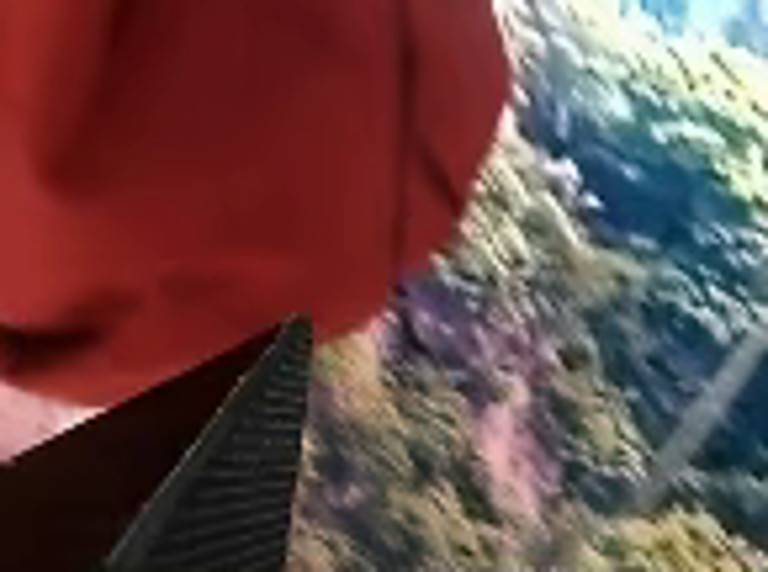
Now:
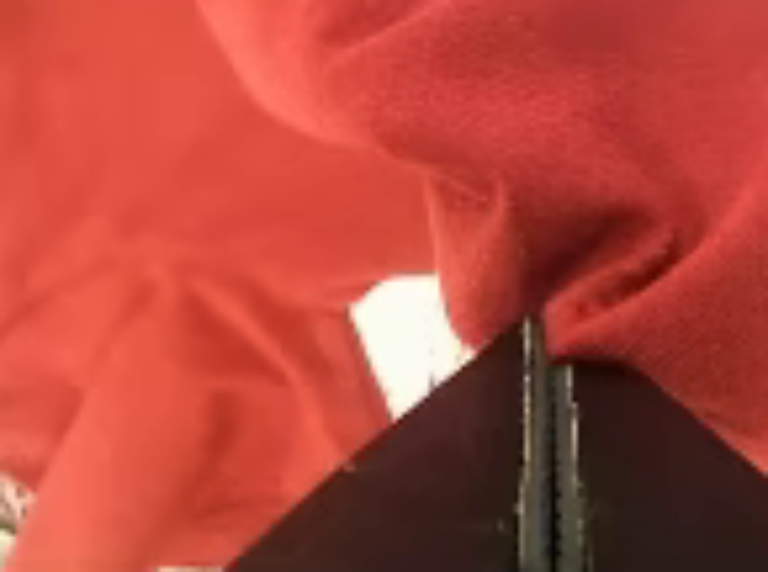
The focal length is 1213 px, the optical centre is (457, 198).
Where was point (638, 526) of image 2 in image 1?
on the gripper
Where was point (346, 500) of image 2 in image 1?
on the gripper
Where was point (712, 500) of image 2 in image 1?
on the gripper
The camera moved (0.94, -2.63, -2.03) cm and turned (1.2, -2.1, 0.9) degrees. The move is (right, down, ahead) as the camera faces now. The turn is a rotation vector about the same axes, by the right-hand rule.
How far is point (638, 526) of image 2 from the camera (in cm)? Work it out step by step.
In image 1: it moves with the camera, so can't triangulate
Estimated depth ≈ 11.3 cm
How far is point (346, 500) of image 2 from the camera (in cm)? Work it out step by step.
In image 1: it moves with the camera, so can't triangulate
Estimated depth ≈ 11.6 cm
